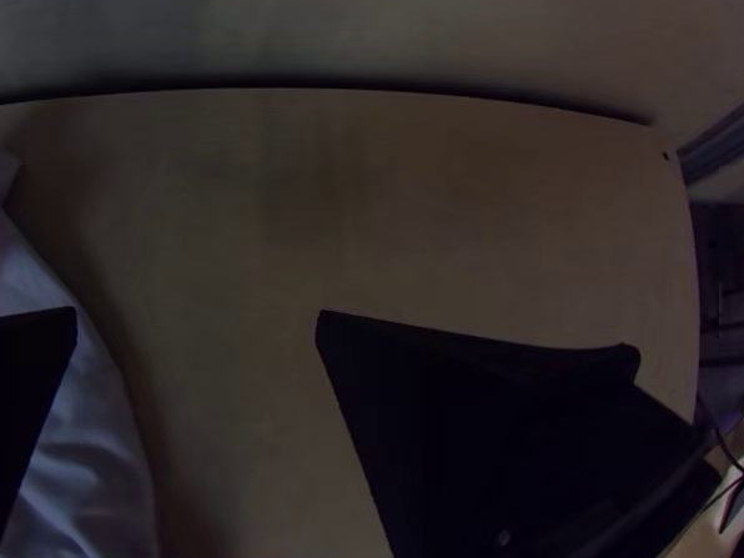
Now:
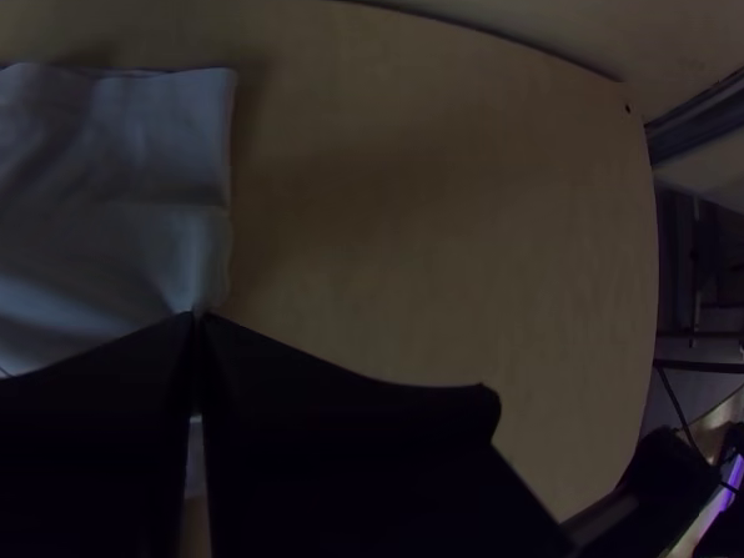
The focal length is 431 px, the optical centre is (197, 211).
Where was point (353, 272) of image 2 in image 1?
hidden
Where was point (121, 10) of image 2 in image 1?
[80, 124]
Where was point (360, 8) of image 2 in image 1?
[372, 92]
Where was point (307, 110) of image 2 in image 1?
[316, 243]
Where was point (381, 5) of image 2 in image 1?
[396, 82]
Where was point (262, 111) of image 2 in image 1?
[261, 252]
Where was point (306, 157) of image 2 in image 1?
[317, 306]
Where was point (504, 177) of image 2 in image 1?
[548, 283]
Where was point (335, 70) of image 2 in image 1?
[347, 184]
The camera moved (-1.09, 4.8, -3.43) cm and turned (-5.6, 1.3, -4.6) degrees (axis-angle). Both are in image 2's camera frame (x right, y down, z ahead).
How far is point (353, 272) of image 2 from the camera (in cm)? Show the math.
Same point in image 1: hidden, so can't triangulate
Depth by eye ≈ 18.1 cm
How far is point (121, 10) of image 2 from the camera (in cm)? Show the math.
Same point in image 1: (80, 124)
Lens distortion: too large to triangulate
Depth by eye ≈ 21.2 cm
